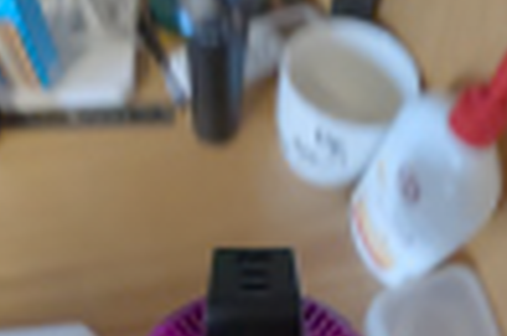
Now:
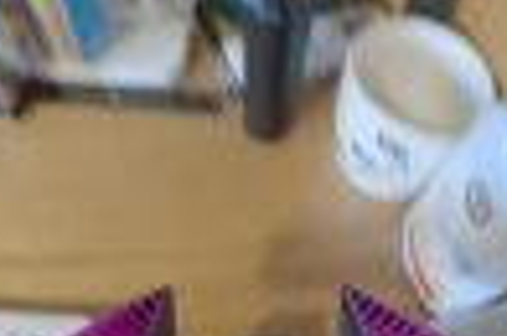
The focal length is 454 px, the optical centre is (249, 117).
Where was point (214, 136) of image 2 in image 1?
[168, 145]
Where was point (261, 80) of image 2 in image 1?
[205, 95]
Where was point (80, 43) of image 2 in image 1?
[37, 74]
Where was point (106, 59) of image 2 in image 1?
[62, 84]
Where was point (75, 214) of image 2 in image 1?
[53, 232]
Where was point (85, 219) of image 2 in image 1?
[63, 236]
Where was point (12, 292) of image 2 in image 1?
[8, 311]
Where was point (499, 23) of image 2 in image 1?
[418, 19]
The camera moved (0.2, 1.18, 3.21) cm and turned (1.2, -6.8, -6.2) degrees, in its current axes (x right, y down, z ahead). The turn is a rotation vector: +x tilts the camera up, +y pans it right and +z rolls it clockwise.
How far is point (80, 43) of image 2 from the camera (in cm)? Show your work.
Match in image 1: (37, 74)
Lens distortion: too large to triangulate
Depth: about 32.4 cm
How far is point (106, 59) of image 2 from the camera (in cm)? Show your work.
Match in image 1: (62, 84)
Lens distortion: too large to triangulate
Depth: about 35.1 cm
